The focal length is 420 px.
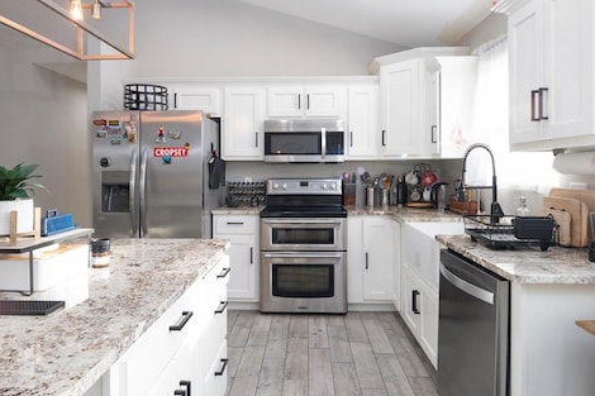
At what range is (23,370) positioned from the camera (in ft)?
2.54

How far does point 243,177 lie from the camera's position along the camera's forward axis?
4493mm

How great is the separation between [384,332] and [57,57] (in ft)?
14.1

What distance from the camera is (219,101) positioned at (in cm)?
413

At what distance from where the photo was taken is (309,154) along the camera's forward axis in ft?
13.0

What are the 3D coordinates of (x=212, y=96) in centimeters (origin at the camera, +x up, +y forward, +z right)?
(98, 413, -82)

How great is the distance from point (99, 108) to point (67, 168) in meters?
1.73

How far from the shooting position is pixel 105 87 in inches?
160

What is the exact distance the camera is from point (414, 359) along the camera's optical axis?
2770 mm

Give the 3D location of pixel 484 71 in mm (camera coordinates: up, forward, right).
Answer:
(1008, 3262, 1489)

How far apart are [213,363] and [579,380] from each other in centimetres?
145

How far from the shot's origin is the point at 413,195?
4106 mm

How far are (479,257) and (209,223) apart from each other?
2.61 metres

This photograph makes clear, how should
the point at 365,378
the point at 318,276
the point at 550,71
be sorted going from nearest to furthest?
1. the point at 550,71
2. the point at 365,378
3. the point at 318,276

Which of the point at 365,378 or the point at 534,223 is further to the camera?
the point at 365,378

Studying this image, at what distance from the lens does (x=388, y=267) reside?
3.72 m

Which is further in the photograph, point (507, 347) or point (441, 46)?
point (441, 46)

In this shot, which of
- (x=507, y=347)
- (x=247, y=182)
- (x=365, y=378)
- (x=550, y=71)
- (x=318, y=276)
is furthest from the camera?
(x=247, y=182)

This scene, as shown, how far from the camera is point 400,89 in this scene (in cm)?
379

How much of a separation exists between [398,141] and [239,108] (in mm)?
1554

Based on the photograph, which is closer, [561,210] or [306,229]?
[561,210]

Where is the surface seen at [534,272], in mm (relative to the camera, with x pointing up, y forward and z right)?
(-265, 1444, 845)

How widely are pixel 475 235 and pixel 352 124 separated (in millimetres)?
2276
